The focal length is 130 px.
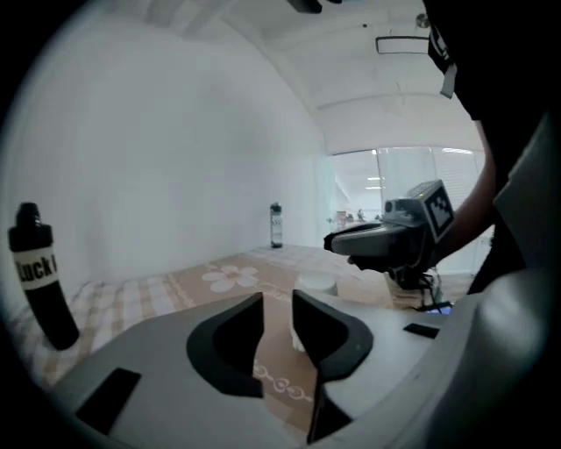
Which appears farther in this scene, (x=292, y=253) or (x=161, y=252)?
(x=292, y=253)

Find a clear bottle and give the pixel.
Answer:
(276, 225)

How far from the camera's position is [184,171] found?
1.358 ft

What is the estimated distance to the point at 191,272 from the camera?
0.389 m

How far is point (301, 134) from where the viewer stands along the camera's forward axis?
1324 mm

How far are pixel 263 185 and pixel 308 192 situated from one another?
78.8 centimetres

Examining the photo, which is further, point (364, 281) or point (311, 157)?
point (311, 157)

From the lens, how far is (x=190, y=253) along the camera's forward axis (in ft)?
1.458

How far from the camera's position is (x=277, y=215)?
74.6cm

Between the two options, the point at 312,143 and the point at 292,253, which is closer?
the point at 292,253

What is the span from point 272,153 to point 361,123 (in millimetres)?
2462

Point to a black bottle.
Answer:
(39,276)

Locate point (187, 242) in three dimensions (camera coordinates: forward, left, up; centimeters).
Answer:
(43.6, 35.3, -7.1)

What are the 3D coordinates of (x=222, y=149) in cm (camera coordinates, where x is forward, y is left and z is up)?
(54.4, 27.5, 34.9)

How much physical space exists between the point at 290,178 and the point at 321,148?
4.600 feet

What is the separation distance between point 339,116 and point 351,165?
1058mm

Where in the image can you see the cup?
(316, 283)

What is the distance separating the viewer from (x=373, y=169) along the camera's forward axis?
7.476 feet

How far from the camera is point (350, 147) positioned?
7.371ft

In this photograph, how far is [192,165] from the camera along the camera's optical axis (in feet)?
1.430
